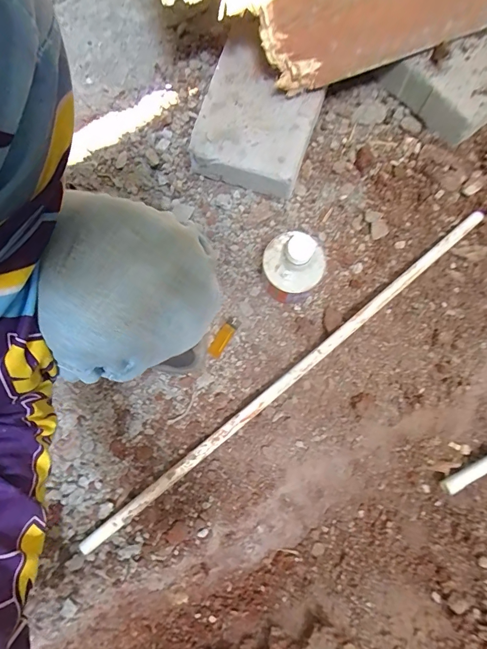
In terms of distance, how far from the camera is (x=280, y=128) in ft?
2.027

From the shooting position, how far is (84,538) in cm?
53.9

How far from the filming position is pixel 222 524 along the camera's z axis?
55.0 cm

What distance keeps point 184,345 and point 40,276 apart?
0.099 meters

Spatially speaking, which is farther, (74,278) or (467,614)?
(467,614)

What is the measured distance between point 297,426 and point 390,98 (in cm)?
63.7

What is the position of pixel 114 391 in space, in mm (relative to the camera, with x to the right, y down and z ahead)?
(-219, 115, 611)

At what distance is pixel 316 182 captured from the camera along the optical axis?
2.218 ft

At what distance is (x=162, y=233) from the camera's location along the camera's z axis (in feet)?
0.748

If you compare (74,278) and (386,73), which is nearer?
(74,278)

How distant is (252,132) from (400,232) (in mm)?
311

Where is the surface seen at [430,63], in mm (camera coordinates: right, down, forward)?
(316, -443, 608)

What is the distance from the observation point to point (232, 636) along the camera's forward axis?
60.4 cm

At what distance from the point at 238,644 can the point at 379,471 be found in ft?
1.204

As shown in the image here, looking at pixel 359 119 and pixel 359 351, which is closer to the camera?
pixel 359 351

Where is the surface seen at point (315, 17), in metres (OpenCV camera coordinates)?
(0.109, -0.461, 0.539)

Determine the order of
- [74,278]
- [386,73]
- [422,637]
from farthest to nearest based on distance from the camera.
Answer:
1. [386,73]
2. [422,637]
3. [74,278]

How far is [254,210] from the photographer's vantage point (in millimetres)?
664

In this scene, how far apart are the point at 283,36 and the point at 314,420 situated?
0.602 meters

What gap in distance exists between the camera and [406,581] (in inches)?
22.82

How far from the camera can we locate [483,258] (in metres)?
0.605

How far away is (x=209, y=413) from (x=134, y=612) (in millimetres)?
375

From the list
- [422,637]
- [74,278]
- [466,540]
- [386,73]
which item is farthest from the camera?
[386,73]
